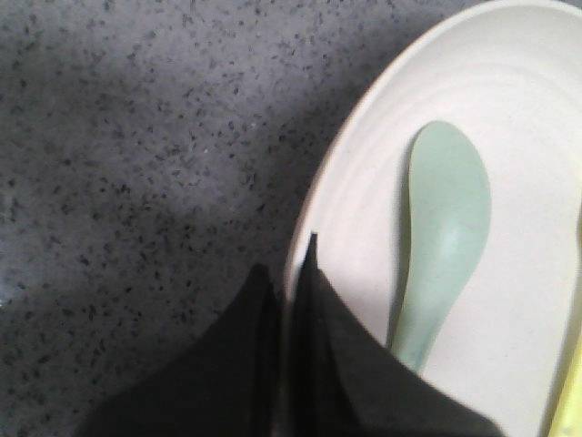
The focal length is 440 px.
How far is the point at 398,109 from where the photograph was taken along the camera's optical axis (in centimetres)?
16.3

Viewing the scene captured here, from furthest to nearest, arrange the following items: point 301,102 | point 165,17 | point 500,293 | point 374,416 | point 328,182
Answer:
1. point 500,293
2. point 301,102
3. point 165,17
4. point 328,182
5. point 374,416

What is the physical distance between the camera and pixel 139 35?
0.149m

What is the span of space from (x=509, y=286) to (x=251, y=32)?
15.3cm

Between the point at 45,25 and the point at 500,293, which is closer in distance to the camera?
the point at 45,25

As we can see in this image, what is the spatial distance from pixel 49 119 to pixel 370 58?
0.124 metres

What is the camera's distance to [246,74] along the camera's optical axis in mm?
165

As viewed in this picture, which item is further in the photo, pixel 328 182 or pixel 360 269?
pixel 360 269

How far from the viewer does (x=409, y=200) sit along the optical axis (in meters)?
0.175

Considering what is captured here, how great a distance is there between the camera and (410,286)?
176mm

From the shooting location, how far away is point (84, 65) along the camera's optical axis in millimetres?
141

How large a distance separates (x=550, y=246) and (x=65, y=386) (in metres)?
0.205

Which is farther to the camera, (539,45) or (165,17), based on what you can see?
(539,45)

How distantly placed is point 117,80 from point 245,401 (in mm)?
118

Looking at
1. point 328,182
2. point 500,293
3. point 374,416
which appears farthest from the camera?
point 500,293

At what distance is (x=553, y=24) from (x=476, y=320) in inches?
4.74

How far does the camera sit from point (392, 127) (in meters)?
0.165

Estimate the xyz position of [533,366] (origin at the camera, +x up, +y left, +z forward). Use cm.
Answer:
(-7.6, -11.0, 20.4)

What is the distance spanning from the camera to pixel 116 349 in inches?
5.51

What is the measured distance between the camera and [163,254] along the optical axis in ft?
0.484

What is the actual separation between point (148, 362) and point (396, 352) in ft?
0.300

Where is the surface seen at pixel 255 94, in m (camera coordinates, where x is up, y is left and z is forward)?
(0.039, 0.014, 0.165)

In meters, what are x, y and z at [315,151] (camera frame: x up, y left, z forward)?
(0.018, -0.009, 0.174)
